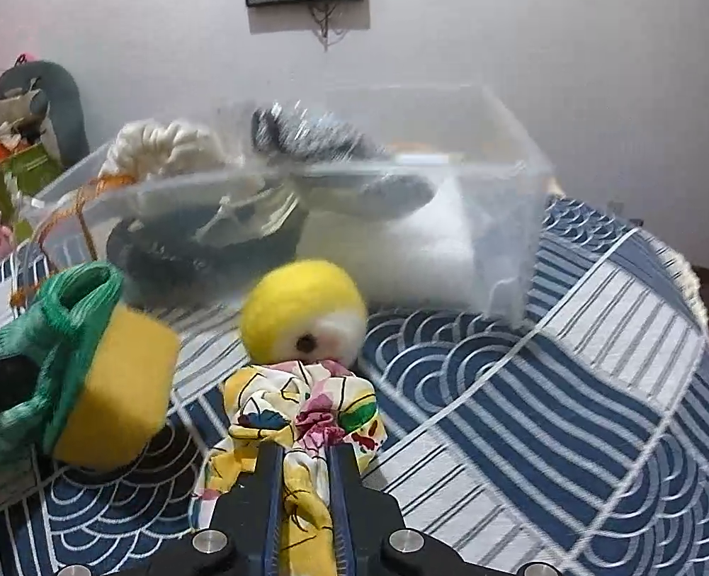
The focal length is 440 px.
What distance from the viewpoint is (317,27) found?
1.315 metres

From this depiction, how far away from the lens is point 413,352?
6.98 inches

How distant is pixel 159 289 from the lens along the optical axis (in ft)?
0.680

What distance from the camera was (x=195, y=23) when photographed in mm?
1292

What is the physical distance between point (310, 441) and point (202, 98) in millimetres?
1632

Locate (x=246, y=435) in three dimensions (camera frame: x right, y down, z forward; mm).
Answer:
(-28, 38, 108)

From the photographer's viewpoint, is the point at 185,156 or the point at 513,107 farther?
the point at 513,107

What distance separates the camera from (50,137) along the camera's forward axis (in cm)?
130.6

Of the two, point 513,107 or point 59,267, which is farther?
point 513,107

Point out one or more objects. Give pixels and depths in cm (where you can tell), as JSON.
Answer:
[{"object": "glove", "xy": [58, 335], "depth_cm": 12.0}, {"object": "yellow sponge", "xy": [118, 392], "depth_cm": 12.4}, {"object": "clear plastic bin", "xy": [476, 193]}, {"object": "yellow floral scrunchie", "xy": [306, 420], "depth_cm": 11.0}]

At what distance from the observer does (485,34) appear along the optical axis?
1.285 metres

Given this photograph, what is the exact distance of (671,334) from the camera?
0.556 ft

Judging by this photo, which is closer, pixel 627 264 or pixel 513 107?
pixel 627 264

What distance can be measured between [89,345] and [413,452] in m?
0.115

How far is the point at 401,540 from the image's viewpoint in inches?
2.77

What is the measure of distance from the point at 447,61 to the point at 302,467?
154.7cm

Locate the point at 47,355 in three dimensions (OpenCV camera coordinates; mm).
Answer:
(-104, 20, 122)

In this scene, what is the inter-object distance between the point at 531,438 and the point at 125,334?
0.151m
